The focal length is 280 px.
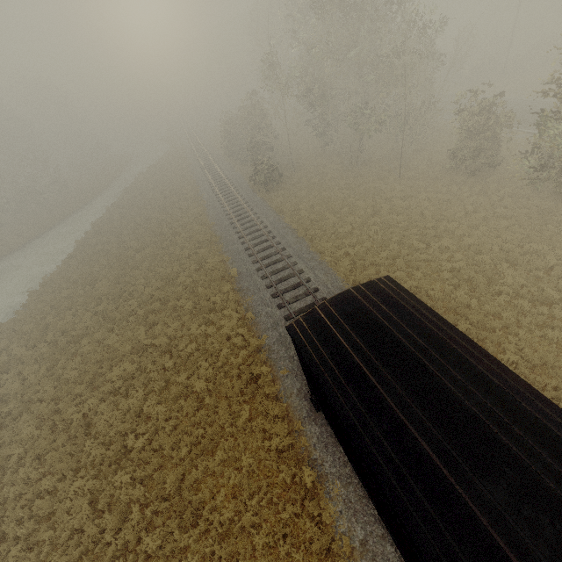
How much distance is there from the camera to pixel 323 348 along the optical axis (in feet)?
22.8

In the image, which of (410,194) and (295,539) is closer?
(295,539)

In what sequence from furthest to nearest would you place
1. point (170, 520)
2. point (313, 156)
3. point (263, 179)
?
point (313, 156), point (263, 179), point (170, 520)

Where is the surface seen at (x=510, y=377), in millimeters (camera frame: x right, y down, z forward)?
(4501, 1885, 5508)

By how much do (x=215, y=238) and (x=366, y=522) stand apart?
19803mm

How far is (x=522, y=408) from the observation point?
16.4 feet

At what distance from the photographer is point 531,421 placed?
4812 mm

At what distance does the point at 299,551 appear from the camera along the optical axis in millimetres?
8461

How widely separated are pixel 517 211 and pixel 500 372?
1635 cm

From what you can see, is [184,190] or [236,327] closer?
[236,327]

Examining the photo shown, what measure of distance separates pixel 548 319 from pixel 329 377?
11.0 meters

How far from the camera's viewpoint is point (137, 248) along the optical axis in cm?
2647

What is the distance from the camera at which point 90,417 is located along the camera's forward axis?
44.4 ft

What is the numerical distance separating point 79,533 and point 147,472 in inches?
111

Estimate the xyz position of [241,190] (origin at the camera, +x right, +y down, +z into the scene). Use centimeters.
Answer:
(-424, -965, 2983)

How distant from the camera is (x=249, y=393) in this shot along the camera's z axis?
12.5 m

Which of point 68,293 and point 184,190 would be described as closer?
point 68,293

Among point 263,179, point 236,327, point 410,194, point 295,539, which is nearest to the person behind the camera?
point 295,539

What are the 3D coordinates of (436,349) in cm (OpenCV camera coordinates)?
(342, 149, 616)

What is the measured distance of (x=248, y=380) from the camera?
1281cm
